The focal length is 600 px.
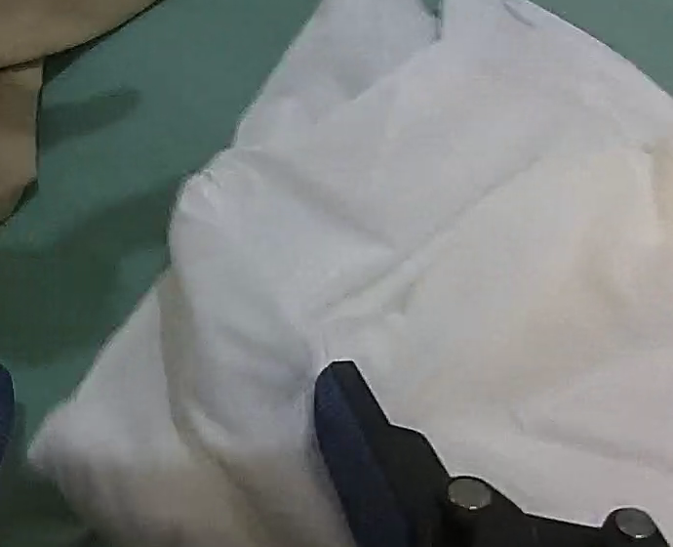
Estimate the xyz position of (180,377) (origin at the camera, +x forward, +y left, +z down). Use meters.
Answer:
(0.125, 0.033, 0.022)

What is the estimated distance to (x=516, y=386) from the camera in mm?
144

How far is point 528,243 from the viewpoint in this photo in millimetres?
161

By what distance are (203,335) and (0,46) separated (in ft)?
0.393

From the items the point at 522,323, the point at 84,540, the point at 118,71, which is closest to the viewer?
the point at 84,540

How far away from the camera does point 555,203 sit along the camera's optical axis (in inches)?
6.66

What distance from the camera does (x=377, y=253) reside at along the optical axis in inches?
6.05

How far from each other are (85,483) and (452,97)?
0.150m

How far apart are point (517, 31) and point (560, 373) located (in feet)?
0.421

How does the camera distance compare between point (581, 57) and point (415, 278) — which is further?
point (581, 57)

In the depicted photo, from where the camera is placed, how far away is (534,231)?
163 millimetres

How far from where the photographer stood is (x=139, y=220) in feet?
0.552

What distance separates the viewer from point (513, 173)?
0.567ft

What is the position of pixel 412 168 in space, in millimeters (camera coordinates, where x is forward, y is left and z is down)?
(168, -22, -29)

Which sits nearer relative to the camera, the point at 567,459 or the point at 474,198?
the point at 567,459

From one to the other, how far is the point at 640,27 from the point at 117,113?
0.245m

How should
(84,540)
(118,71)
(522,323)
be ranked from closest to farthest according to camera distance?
(84,540)
(522,323)
(118,71)

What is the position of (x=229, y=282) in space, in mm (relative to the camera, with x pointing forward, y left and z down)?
(138, 24, 2)

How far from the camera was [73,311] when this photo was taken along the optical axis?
0.152 m

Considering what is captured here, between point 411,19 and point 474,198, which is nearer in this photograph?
point 474,198

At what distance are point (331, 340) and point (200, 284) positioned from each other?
3.3cm

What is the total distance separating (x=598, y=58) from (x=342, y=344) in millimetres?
157

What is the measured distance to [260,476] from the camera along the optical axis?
0.115 m
